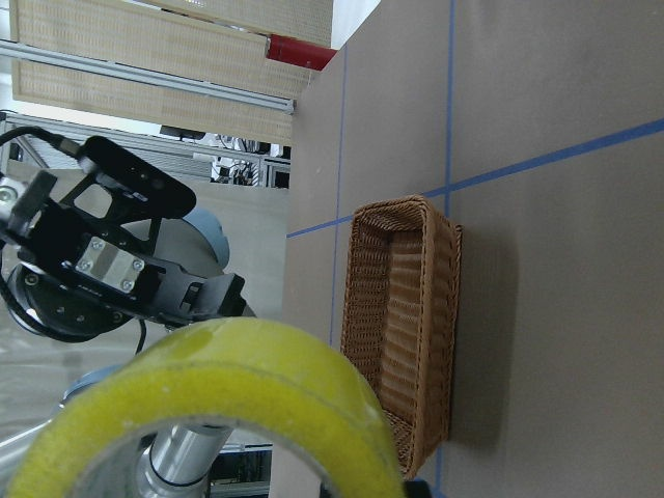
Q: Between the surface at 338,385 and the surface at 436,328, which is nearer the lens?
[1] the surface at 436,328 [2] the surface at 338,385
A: 2
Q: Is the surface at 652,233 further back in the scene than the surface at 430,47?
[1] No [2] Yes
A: 1
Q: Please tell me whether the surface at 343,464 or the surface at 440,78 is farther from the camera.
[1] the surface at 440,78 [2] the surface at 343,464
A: 1
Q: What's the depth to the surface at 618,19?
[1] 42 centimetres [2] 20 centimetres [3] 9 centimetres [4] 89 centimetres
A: 1
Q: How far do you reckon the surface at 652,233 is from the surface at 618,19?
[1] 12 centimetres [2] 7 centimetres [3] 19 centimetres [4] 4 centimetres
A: 3
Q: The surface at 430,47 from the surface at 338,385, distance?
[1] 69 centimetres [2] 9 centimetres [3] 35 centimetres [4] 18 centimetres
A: 1
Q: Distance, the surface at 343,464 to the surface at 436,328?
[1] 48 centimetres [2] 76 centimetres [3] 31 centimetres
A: 1
